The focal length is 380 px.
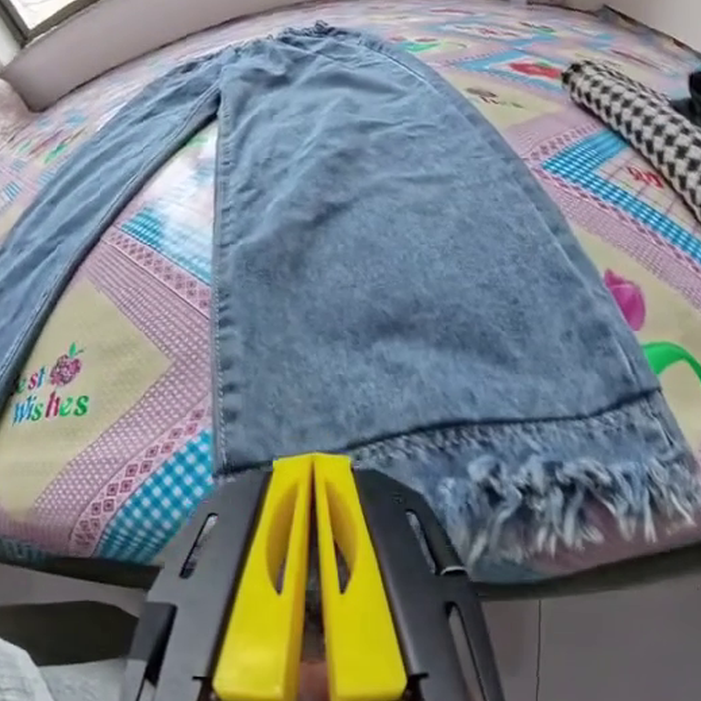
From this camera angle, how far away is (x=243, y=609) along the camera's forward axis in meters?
0.060

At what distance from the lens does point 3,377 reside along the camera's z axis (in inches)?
9.84

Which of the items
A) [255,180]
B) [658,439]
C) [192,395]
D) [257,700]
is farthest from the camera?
[255,180]

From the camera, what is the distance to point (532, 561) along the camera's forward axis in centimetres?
15.1

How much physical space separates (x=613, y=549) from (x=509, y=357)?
11.1 cm

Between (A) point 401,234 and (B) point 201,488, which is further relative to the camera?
(A) point 401,234

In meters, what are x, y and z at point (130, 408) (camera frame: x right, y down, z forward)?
(-0.138, 0.030, 0.215)

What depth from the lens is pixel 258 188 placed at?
302 millimetres

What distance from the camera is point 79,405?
224mm

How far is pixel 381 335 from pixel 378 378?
27 mm

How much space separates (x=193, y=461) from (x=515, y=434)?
0.165 meters

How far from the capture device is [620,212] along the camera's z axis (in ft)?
0.879

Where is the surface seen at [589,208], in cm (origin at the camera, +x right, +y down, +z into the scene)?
(18.4, -12.2, 27.0)

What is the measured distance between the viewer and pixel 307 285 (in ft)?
0.766

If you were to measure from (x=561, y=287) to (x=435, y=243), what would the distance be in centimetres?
8.1

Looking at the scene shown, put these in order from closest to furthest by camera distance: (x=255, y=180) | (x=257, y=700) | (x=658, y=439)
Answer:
1. (x=257, y=700)
2. (x=658, y=439)
3. (x=255, y=180)

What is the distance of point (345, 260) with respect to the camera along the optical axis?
0.243 m

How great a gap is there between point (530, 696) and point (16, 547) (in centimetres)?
97.2

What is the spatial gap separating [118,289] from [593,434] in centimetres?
33.8

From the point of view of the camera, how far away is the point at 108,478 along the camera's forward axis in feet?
0.622

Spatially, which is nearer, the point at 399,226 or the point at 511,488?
the point at 511,488

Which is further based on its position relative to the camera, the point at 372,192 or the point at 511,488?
the point at 372,192

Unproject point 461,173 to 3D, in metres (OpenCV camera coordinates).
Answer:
(0.086, -0.142, 0.290)
